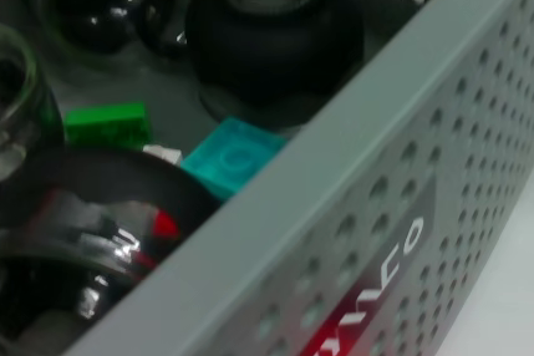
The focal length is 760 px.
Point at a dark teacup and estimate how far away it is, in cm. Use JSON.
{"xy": [271, 30], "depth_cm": 29.1}
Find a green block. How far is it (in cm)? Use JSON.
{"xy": [107, 122], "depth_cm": 30.6}
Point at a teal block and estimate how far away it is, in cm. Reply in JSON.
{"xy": [230, 159], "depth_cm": 29.4}
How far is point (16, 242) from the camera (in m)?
0.191
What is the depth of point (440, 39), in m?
0.113
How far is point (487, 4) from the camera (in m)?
0.118
